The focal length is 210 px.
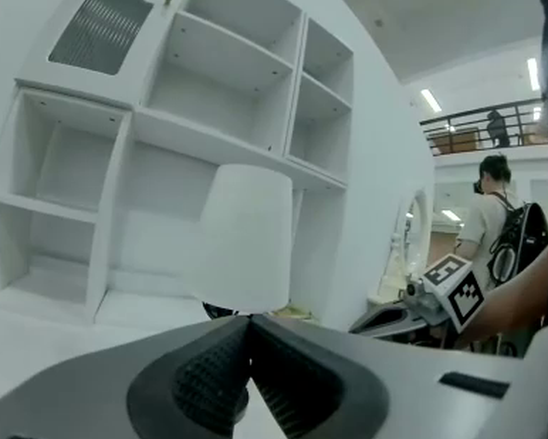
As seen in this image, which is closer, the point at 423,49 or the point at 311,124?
the point at 311,124

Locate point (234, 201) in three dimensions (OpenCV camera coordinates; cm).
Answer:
(-4.7, -2.2, 25.3)

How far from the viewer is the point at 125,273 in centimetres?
57.9

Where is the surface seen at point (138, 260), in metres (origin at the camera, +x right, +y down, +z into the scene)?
(-0.447, 0.139, 0.622)

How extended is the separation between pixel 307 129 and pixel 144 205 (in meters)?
0.78

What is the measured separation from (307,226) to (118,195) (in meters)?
0.70

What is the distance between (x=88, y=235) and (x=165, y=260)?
0.26 metres

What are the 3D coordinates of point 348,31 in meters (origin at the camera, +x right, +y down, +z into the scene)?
(0.564, -1.332, 1.217)

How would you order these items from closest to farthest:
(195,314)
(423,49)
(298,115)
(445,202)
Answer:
(195,314) → (298,115) → (423,49) → (445,202)

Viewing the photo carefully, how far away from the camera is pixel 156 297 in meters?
0.62

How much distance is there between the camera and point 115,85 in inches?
13.55

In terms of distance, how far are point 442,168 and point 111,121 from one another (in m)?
6.01

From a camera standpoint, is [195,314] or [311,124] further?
[311,124]

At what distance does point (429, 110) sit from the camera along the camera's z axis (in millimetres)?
3985

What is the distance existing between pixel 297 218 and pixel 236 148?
484mm

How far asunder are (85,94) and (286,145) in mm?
519

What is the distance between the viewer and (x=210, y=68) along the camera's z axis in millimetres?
638

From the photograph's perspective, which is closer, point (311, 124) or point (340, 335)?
point (340, 335)

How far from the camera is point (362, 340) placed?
8.0cm

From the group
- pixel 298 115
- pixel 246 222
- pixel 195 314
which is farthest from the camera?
pixel 298 115

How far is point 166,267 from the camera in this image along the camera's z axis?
673 millimetres

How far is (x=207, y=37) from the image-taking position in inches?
19.63

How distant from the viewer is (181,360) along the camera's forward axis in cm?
6.2
